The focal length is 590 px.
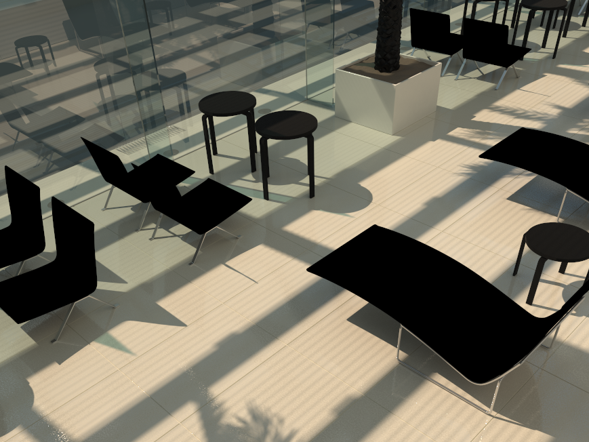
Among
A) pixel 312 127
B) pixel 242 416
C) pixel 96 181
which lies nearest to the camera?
pixel 242 416

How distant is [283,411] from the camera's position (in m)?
4.23

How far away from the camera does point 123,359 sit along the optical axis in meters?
4.76

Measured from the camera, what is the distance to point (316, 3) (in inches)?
335

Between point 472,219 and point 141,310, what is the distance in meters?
3.51

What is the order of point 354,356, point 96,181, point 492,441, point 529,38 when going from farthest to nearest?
point 529,38
point 96,181
point 354,356
point 492,441

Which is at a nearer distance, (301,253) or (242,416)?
(242,416)

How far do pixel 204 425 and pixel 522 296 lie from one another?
9.93 ft

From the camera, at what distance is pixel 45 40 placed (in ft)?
20.3

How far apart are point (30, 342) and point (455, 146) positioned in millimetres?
5515

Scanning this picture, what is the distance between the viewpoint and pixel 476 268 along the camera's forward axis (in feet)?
18.5

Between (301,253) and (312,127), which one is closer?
(301,253)

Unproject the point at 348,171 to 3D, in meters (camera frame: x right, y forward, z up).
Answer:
(0.65, 7.39, 0.58)

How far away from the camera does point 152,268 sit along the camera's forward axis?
5836 mm

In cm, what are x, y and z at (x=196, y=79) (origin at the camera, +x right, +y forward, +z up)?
(-121, 771, 170)

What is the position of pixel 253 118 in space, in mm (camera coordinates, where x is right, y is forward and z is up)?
(-516, 7657, 1236)

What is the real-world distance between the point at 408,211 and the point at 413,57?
3.01 m

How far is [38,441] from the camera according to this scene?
405 centimetres

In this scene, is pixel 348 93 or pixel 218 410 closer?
pixel 218 410

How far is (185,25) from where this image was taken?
7346mm

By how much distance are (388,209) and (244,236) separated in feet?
5.27

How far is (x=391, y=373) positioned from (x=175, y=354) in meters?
1.78

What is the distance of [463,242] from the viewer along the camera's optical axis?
237 inches
